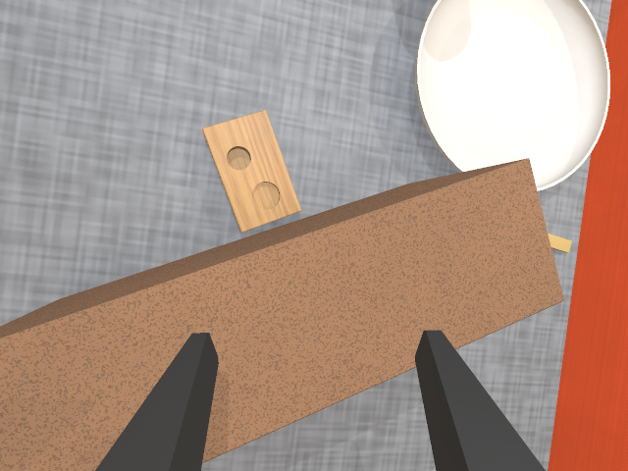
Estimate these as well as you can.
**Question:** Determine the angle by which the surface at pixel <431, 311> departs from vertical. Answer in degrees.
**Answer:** about 90°

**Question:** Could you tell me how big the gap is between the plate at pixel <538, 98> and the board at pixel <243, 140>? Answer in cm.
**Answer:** about 10.5 centimeters

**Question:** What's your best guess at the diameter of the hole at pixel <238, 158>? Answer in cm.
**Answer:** about 1.6 centimeters

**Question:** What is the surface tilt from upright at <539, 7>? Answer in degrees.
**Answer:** about 68°

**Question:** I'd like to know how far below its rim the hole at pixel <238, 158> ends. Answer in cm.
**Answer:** about 0.9 centimeters

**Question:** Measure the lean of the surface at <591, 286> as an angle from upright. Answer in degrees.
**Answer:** about 0°

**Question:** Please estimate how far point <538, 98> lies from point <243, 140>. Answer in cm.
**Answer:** about 24.3 centimeters

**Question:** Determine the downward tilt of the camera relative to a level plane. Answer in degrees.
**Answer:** about 77°

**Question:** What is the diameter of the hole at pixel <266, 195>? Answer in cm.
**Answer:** about 1.9 centimeters

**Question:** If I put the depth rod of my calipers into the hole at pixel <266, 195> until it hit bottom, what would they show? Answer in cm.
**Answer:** about 0.4 centimeters

